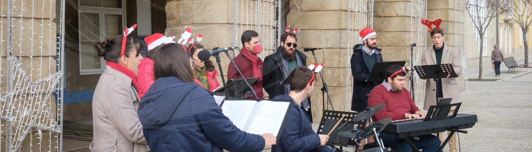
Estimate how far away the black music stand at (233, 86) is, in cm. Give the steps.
Edges: (212, 91), (258, 77)
Physical size across the line of sight ≈ 39.2 cm
Size in pixels = √((258 - 212)² + (91 - 77)²) = 48 px
Focal length ≈ 520 px
Depth = focal length · physical size / size in pixels = 520 · 39.2 / 48 = 424.7 cm
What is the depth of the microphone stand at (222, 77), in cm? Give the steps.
Edges: (216, 54), (226, 97)
Physical size across the line of sight ≈ 30.0 cm
Size in pixels = √((226 - 216)² + (97 - 54)²) = 44 px
Depth = focal length · physical size / size in pixels = 520 · 30.0 / 44 = 354.5 cm
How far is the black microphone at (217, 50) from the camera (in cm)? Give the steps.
Edges: (197, 56), (239, 48)
Physical size across the line of sight ≈ 26.5 cm
Size in pixels = √((239 - 197)² + (56 - 48)²) = 43 px
Depth = focal length · physical size / size in pixels = 520 · 26.5 / 43 = 320.5 cm
